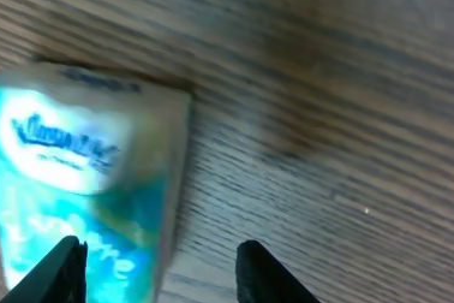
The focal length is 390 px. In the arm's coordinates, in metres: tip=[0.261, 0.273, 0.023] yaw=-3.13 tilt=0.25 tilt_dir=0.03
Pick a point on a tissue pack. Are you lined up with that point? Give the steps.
Tissue pack: pixel (85, 190)
Where the gripper would land: (197, 185)
Offset right in the picture ≈ -0.024 m
Offset up in the picture ≈ 0.012 m
Picture right, in the arm's axes = (cos(yaw), sin(yaw)) = (cos(-3.13), sin(-3.13)) = (-1.000, -0.012)
Picture up, in the arm's axes = (-sin(yaw), cos(yaw)) = (0.012, -1.000)
Move = offset right · picture right + offset up · picture up = -0.024 · (-1.000, -0.012) + 0.012 · (0.012, -1.000) = (0.024, -0.012) m
Target = tip + move = (0.261, 0.273) + (0.024, -0.012) = (0.285, 0.261) m
Distance to move = √(0.024² + (-0.012)²) = 0.027 m
Lined up (within 0.02 m)? 0.027 ≥ 0.02, so no
